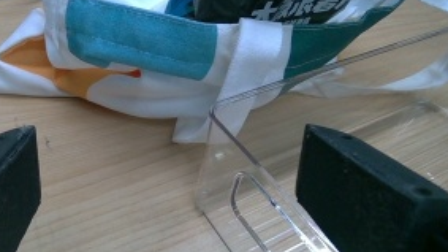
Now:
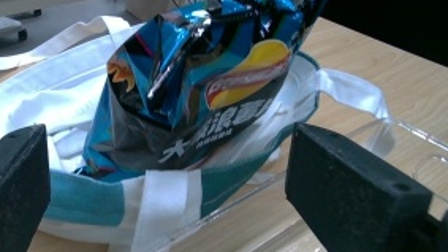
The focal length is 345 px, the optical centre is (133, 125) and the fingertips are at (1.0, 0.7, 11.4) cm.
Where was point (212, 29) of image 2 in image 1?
out of view
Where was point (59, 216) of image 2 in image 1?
[145, 62]
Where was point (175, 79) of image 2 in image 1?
out of view
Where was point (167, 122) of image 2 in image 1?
out of view
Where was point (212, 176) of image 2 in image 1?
[303, 36]
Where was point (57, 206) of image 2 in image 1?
[146, 50]
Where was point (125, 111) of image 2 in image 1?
out of view
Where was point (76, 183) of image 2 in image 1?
[170, 23]
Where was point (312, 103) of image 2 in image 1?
out of view
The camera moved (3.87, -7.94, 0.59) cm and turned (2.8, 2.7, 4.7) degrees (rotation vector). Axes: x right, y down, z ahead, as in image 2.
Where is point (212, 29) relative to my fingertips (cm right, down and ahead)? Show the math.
Same point in image 1: out of view, so can't triangulate
Depth ~ 16.1 cm
Right of the camera = (x - centre x) * depth / focal length = (212 - 133) * 16.1 / 345 = 3.7 cm
Down from the camera = (y - centre y) * depth / focal length = (29 - 125) * 16.1 / 345 = -4.5 cm
From the fingertips = (right, down, depth) - fingertips = (3.7, -4.5, 16.1) - (1.0, 0.7, 11.4) = (2.7, -5.2, 4.7) cm
Would closing now pinch that exact spot? no
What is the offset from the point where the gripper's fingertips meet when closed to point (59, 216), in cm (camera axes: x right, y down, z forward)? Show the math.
Same point in image 1: (145, 62)
Lens distortion: small
Corrected for the turn = (145, 62) rotated by (-2.8, -2.7, -4.7) degrees = (124, 79)
Shift in y = 79 - 216 = -137 px
Pixels from centre = 79 - 125 = -46 px
Depth = (focal length * move down - pixels from centre * move ahead) / shift = (345 * (-7.94) - (-46) * 0.59) / (-137) = (-2739.3 - (-27.14)) / (-137) = -2712.16 / (-137) = 19.8 cm
Right of the camera = (x - centre x) * depth / focal length = (59 - 133) * 19.8 / 345 = -4.2 cm
Down from the camera = (y - centre y) * depth / focal length = (216 - 125) * 19.8 / 345 = 5.2 cm
From the fingertips = (right, down, depth) - fingertips = (-4.2, 5.2, 19.8) - (1.0, 0.7, 11.4) = (-5.2, 4.5, 8.4) cm
Would closing now pinch that exact spot? no
